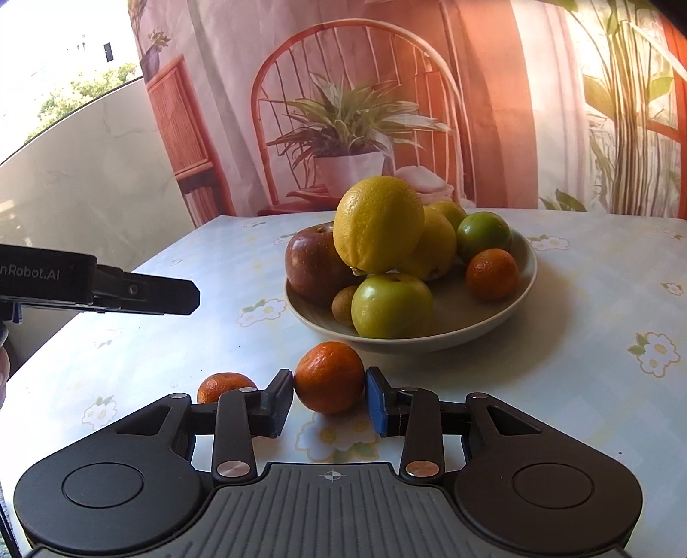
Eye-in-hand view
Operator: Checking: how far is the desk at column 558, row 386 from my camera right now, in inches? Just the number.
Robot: 5.5
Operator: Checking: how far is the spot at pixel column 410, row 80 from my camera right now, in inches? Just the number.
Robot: 16.0
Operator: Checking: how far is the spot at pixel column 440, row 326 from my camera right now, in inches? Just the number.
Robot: 7.9
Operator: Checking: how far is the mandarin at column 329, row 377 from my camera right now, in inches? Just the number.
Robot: 5.2
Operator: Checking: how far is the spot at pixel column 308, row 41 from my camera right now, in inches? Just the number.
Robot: 16.8
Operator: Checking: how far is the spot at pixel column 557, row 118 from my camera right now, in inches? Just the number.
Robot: 13.2
